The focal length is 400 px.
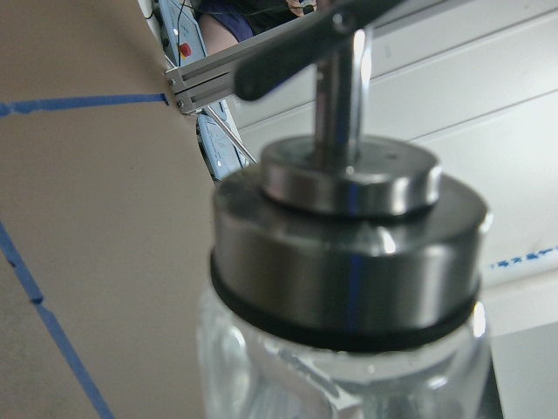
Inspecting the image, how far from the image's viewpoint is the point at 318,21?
8.86 inches

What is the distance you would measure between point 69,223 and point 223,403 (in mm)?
180

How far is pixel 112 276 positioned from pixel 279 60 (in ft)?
0.77

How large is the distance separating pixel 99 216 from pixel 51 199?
0.174ft

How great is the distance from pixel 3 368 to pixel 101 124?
247 millimetres

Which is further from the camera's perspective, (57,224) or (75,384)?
(57,224)

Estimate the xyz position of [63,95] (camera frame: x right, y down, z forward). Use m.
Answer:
(-0.194, -0.101, 0.361)

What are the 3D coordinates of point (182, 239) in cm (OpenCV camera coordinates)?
(-11.8, 3.8, 48.8)

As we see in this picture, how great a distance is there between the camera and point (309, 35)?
0.23 metres

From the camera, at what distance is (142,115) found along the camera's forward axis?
491 mm

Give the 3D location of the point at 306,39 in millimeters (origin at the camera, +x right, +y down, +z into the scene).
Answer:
(15, -95, 227)

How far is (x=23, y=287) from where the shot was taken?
25.9 cm

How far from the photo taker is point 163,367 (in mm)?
371

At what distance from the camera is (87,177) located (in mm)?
357

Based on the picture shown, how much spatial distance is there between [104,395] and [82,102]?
26.1 cm

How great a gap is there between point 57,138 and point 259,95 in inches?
7.82

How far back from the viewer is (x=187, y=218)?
52.2 cm

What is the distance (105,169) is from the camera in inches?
15.15

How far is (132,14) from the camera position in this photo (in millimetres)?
557

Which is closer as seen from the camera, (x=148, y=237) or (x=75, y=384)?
(x=75, y=384)

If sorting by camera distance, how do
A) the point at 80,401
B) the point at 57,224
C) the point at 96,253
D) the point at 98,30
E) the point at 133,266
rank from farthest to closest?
the point at 98,30 > the point at 133,266 > the point at 96,253 > the point at 57,224 > the point at 80,401

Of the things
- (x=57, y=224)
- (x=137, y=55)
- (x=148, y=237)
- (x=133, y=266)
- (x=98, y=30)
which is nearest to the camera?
(x=57, y=224)

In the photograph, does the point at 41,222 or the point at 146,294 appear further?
the point at 146,294
